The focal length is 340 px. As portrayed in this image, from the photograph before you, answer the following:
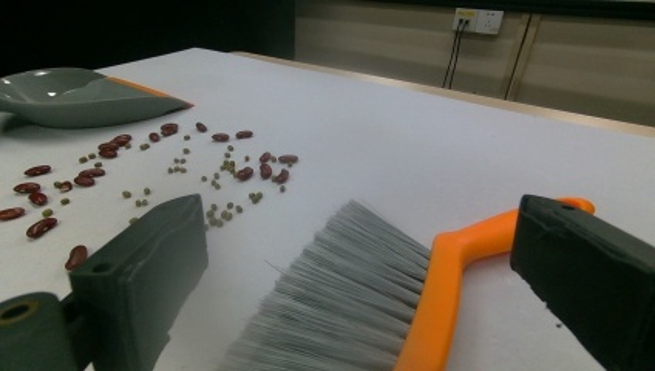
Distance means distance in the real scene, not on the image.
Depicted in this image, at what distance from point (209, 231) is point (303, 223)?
5.8 centimetres

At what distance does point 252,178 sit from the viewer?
0.26 metres

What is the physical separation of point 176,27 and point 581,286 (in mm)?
1221

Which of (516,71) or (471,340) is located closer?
(471,340)

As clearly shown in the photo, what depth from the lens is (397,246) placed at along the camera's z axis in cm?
19.0

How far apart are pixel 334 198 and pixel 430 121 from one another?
6.76 inches

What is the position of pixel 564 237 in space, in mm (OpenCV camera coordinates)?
(50, 11, 70)

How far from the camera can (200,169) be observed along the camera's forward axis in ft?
0.88

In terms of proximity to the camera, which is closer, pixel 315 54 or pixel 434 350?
pixel 434 350

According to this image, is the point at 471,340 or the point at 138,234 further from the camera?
the point at 471,340

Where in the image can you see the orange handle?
(454, 271)

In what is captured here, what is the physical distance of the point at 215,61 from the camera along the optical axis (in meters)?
0.56

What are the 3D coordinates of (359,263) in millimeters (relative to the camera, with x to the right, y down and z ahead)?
(18, 42, 181)

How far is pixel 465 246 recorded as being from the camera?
17.3 centimetres

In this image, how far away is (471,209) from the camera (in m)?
0.23

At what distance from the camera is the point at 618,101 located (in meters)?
1.14

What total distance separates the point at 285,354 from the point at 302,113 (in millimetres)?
271

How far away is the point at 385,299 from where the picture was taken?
162mm
